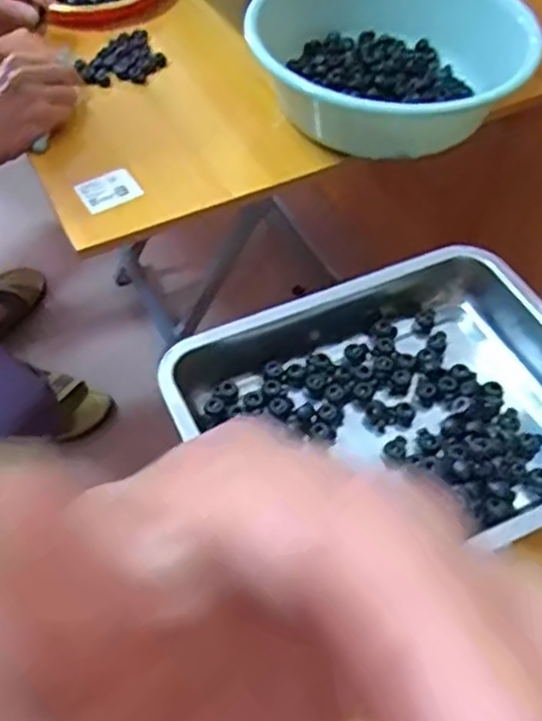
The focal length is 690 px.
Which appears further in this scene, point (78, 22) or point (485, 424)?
point (78, 22)

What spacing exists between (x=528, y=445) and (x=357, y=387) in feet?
0.453

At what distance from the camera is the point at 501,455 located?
515 millimetres

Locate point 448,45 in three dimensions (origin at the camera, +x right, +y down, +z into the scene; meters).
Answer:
(0.214, -0.380, 0.854)

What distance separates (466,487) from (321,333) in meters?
0.184

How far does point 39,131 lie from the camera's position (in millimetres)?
754

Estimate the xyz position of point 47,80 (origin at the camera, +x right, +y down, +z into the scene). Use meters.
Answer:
(-0.252, -0.316, 0.777)

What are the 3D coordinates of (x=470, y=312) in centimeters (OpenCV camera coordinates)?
(17.7, -4.3, 62.4)

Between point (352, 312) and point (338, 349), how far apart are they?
4.2 cm

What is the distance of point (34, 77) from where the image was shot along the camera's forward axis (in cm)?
75.8

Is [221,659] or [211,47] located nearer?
[221,659]

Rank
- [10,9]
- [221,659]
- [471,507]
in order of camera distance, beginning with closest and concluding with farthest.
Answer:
[221,659], [471,507], [10,9]

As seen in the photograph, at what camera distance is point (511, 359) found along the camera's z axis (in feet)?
2.012

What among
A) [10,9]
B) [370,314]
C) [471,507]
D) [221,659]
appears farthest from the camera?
[10,9]

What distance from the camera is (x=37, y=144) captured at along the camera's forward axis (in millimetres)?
756

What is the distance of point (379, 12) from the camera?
86.3cm

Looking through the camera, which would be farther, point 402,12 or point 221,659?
point 402,12

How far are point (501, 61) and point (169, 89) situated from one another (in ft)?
1.290

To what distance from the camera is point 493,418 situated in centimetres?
55.7

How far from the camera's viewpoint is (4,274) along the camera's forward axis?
122.4cm

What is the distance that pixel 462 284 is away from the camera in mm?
611

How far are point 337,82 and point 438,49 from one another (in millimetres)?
163

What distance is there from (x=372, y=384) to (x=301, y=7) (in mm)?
514
